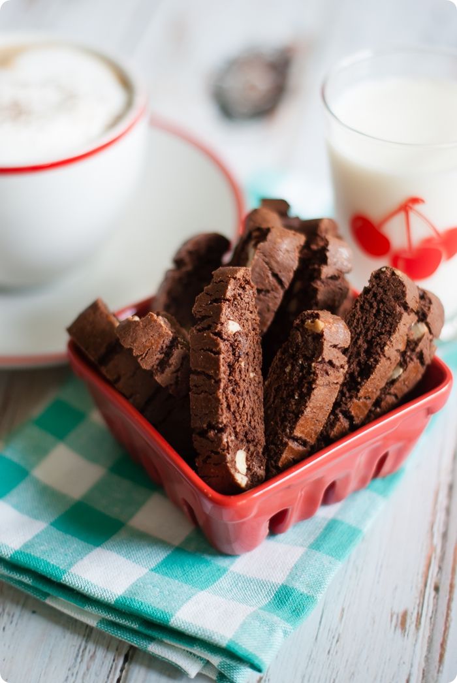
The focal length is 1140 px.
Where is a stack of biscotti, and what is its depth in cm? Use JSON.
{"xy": [266, 347], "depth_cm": 45.1}
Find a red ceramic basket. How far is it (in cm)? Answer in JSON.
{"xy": [281, 489], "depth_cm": 41.5}
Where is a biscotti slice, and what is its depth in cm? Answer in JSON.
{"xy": [228, 383], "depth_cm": 41.1}
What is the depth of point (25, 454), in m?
0.486
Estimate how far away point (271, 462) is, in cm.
42.2
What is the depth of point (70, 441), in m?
0.494
